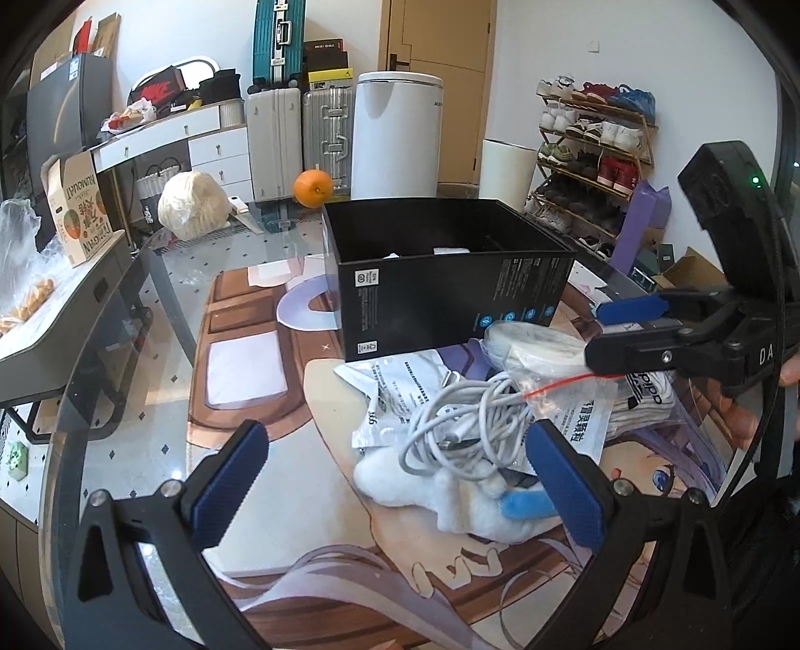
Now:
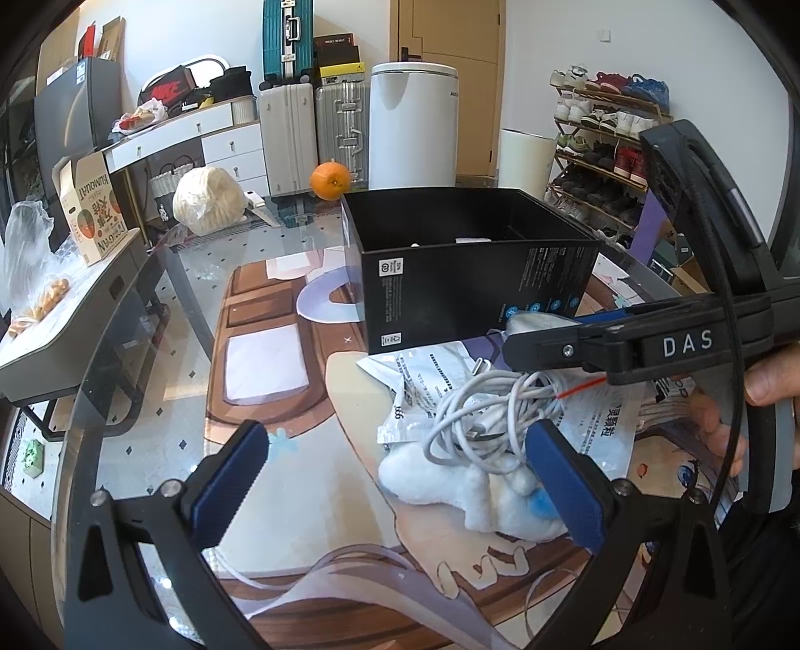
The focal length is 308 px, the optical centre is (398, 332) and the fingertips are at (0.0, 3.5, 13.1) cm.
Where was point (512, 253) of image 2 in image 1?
[488, 264]
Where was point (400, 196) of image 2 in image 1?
[378, 206]
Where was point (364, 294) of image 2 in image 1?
[341, 303]
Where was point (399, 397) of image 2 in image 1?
[373, 403]
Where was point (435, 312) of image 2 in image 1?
[410, 321]
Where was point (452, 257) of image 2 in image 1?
[428, 268]
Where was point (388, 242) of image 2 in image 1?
[366, 252]
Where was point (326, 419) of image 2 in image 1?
[304, 424]
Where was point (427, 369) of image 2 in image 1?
[402, 377]
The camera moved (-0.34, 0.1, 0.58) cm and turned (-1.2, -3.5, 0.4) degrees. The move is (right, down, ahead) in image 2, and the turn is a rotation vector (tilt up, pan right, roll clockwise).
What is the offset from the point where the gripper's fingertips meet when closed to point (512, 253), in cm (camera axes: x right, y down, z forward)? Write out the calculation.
Same point in image 1: (488, 264)
Lens distortion: small
Corrected for the turn = (488, 264) rotated by (1.2, 3.5, -0.4) degrees = (509, 255)
Parallax in x = 509 − 512 = -3 px, too small to triangulate
Estimated depth ≈ 17.2 cm
Right of the camera ≈ 6.9 cm
Down from the camera ≈ -4.8 cm
From the fingertips = (right, down, depth) − fingertips = (6.9, -4.8, 17.2) − (0.0, 3.5, 13.1) = (6.9, -8.3, 4.1) cm
Would the fingertips close on that exact spot? no
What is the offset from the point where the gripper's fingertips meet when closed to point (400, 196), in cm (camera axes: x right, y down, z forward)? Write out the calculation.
Same point in image 1: (378, 206)
Lens distortion: small
Corrected for the turn = (378, 206) rotated by (1.2, 3.5, -0.4) degrees = (396, 199)
Parallax in x = 396 − 400 = -4 px, too small to triangulate
Estimated depth ≈ 24.5 cm
Right of the camera ≈ 0.2 cm
Down from the camera ≈ -11.6 cm
From the fingertips = (right, down, depth) − fingertips = (0.2, -11.6, 24.5) − (0.0, 3.5, 13.1) = (0.2, -15.1, 11.4) cm
Would the fingertips close on that exact spot? no
